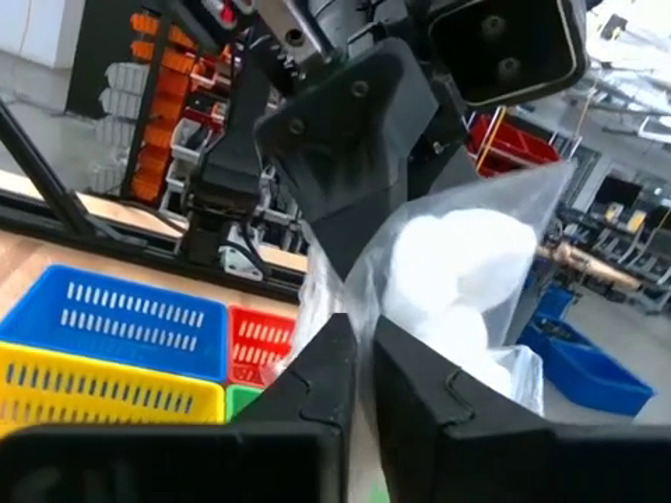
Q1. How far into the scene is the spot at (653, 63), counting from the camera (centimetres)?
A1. 419.7 cm.

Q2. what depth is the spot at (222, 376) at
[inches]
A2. 12.7 in.

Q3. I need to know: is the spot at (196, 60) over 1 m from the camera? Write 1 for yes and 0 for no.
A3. 1

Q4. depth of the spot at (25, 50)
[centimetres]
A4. 371.6 cm.

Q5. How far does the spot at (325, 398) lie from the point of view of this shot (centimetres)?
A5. 6.4 cm.

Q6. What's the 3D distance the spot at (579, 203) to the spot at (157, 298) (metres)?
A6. 5.280 m.

